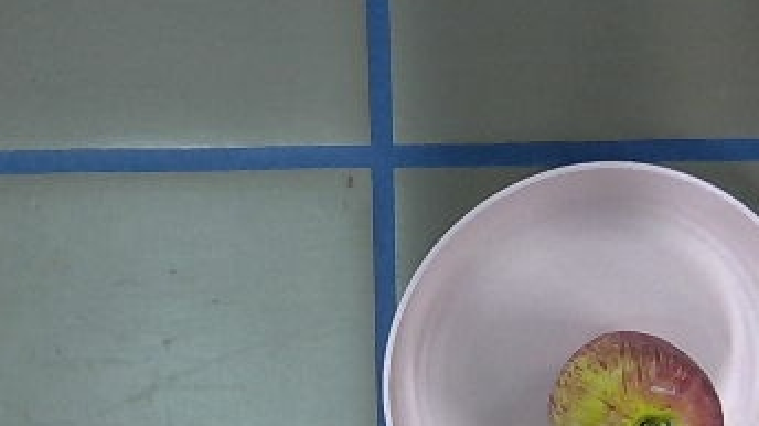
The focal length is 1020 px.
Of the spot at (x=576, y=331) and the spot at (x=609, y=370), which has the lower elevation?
The spot at (x=576, y=331)
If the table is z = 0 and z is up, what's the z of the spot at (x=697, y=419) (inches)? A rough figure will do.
3 inches
